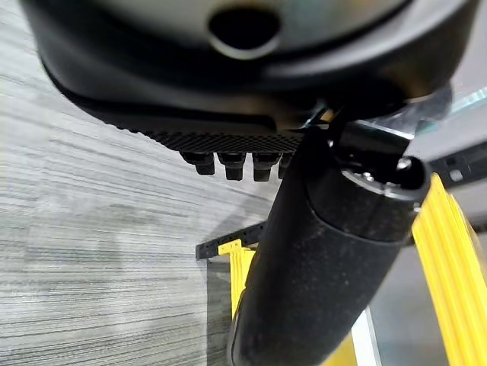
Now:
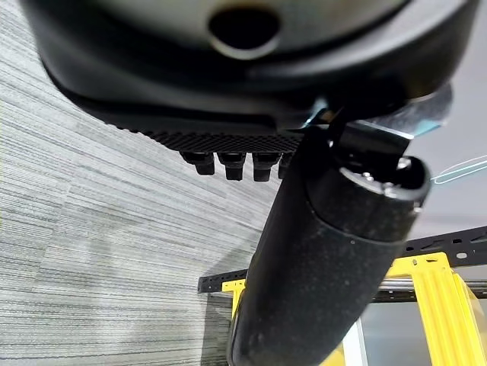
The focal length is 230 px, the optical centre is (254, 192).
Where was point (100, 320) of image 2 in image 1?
[99, 293]
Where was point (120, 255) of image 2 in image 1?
[110, 229]
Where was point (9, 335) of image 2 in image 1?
[7, 314]
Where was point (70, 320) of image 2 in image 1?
[68, 296]
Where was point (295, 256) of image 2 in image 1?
on the gripper
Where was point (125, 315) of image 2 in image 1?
[124, 286]
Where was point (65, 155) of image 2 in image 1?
[33, 130]
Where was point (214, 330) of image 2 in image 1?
[216, 294]
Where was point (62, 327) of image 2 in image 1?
[60, 303]
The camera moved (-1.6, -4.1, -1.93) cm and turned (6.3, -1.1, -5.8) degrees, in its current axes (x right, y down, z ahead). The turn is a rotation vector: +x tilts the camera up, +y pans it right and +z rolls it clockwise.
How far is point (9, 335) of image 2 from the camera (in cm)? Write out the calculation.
Match in image 1: (7, 314)
Lens distortion: too large to triangulate
Estimated depth: about 41.6 cm
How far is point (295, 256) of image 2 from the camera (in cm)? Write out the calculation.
Match in image 1: it moves with the camera, so can't triangulate
Estimated depth: about 8.1 cm
